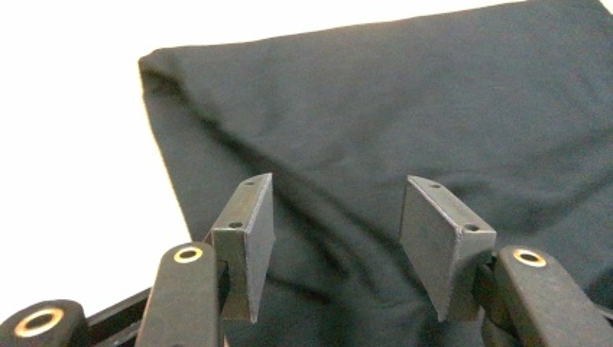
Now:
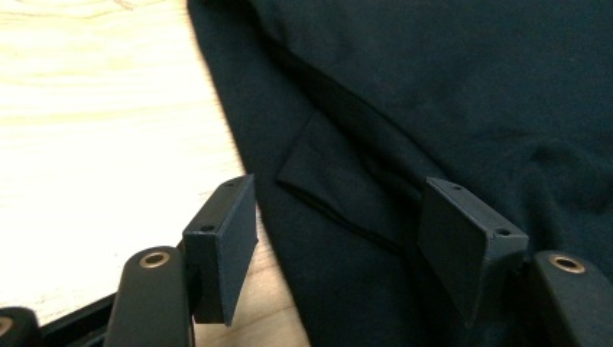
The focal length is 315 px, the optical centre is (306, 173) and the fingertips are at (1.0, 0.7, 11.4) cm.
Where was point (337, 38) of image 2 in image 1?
[266, 108]
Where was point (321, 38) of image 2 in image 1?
[251, 111]
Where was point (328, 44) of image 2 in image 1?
[258, 115]
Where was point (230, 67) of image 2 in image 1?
[177, 148]
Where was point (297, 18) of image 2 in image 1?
[228, 96]
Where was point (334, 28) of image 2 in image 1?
[264, 99]
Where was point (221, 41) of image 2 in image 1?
[168, 125]
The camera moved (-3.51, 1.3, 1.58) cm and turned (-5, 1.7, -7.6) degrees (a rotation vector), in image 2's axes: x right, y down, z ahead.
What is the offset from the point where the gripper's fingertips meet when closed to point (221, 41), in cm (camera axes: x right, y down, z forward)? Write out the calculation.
In image 1: (168, 125)
Lens distortion: small
Corrected for the turn = (168, 125) rotated by (5, -1.7, 7.6) degrees = (164, 76)
Disparity in x = 164 - 221 = -57 px
Pixels from centre = 164 - 306 = -142 px
Depth = (focal length * move right - pixels from centre * move ahead) / disparity = (315 * (-3.51) - (-142) * 1.58) / (-57) = (-1105.65 - (-224.36)) / (-57) = -881.29 / (-57) = 15.5 cm
Right of the camera = (x - centre x) * depth / focal length = (221 - 306) * 15.5 / 315 = -4.2 cm
Down from the camera = (y - centre y) * depth / focal length = (41 - 173) * 15.5 / 315 = -6.5 cm
From the fingertips = (right, down, depth) - fingertips = (-4.2, -6.5, 15.5) - (1.0, 0.7, 11.4) = (-5.2, -7.2, 4.1) cm
Between the fingers? no
